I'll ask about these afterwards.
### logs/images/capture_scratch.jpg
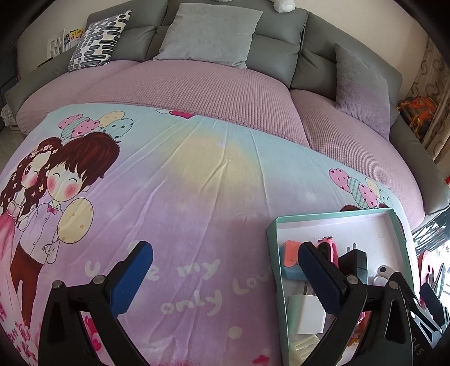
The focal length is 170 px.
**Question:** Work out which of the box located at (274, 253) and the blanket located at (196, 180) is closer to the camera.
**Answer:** the box

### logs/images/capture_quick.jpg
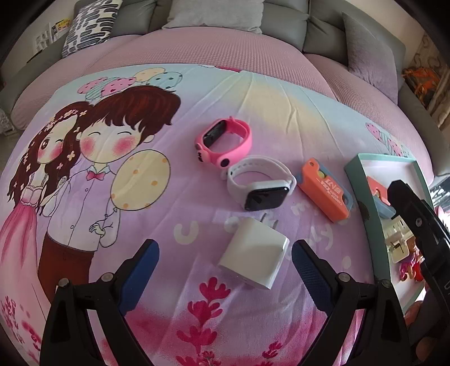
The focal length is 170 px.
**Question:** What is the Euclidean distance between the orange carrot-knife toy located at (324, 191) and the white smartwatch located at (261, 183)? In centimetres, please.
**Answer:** roughly 7.0 cm

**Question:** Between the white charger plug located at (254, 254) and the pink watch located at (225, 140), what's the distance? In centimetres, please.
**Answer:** roughly 12.0 cm

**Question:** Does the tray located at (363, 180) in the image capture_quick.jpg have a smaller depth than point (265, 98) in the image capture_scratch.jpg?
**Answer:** yes

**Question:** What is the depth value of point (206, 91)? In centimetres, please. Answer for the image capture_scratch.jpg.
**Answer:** roughly 39.0 cm

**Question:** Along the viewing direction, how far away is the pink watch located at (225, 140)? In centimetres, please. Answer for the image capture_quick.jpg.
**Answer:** roughly 17.8 cm

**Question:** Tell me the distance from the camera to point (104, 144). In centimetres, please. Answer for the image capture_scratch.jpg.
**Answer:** roughly 22.6 cm

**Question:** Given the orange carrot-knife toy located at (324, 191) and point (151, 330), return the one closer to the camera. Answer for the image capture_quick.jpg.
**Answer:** point (151, 330)

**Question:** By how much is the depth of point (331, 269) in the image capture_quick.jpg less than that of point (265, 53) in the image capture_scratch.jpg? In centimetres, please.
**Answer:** 51.7 cm

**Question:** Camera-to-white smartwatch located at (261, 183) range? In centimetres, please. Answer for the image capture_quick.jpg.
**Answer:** roughly 13.1 cm

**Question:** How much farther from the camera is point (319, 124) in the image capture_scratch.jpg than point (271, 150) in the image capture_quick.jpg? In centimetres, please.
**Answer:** 25.8 cm

